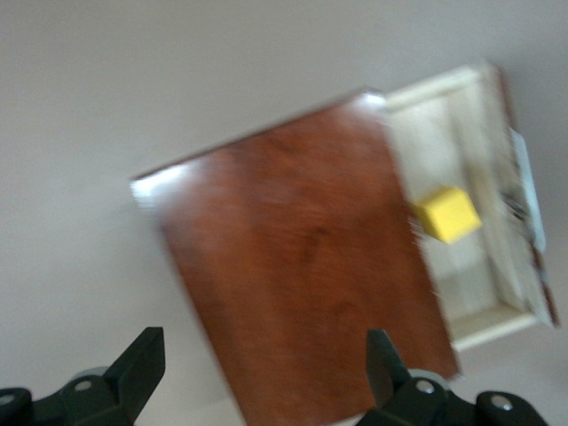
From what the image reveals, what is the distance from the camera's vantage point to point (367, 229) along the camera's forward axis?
368 mm

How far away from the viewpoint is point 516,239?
42.4 centimetres

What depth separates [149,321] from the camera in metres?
0.604

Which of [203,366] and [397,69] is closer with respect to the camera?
[397,69]

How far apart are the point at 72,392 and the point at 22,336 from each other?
660 mm

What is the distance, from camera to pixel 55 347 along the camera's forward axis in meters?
0.605

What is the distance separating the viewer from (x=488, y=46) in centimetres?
54.7

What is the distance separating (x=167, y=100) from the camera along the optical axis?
1.784 ft

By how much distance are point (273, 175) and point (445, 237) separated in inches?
9.46

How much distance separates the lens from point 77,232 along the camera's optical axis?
574 millimetres

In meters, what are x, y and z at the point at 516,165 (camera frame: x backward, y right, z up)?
(-0.386, 0.260, 0.058)

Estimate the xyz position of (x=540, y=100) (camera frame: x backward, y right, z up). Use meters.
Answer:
(-0.564, 0.419, 0.192)

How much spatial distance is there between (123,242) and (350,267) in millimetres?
401

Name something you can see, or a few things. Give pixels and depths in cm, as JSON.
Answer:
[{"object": "block", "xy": [448, 215], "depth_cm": 43.2}, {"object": "drawer", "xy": [461, 160], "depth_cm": 46.1}]

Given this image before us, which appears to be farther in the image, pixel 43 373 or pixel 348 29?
pixel 43 373

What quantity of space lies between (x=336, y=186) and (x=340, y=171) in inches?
0.63

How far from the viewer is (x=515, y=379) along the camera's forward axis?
2.113ft

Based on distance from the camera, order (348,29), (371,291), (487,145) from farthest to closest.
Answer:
(348,29) → (487,145) → (371,291)
